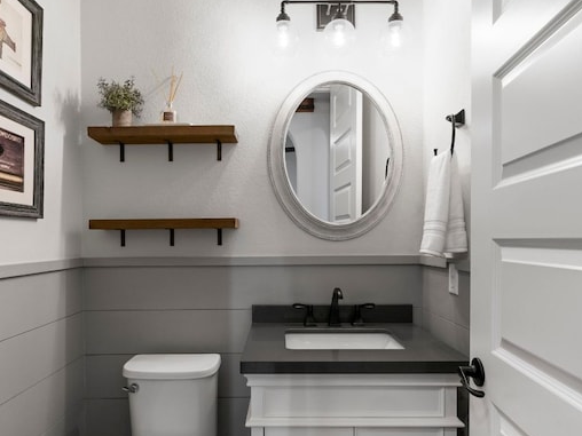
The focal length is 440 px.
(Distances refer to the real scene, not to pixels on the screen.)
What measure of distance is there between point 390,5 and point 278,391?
1780 mm

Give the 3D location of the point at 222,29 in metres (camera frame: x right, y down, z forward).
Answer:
(-0.32, -0.88, 2.08)

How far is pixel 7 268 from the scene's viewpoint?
143cm

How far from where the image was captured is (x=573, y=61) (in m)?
0.70

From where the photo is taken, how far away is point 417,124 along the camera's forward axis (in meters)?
2.12

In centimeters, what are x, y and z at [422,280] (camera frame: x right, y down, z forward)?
(61, 30, 209)

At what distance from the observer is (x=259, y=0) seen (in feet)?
6.86

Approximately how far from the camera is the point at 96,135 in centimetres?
190

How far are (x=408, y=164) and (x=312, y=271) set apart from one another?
69 cm

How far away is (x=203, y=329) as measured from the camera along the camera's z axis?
204 cm

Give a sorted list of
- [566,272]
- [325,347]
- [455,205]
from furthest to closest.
[325,347], [455,205], [566,272]

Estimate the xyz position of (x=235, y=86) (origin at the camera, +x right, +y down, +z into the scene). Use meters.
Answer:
(-0.26, -0.61, 2.08)

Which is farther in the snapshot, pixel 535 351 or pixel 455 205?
pixel 455 205

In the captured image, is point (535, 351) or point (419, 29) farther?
point (419, 29)

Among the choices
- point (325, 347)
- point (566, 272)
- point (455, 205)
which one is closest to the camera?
point (566, 272)

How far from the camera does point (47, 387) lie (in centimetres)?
170

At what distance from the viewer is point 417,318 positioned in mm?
2089

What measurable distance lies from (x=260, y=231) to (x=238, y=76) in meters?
0.73

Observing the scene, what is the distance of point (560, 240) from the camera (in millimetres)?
732

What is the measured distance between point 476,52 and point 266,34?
1231mm

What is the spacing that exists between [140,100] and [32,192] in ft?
2.15

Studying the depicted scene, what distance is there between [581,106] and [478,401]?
2.33ft

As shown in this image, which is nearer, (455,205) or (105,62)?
(455,205)
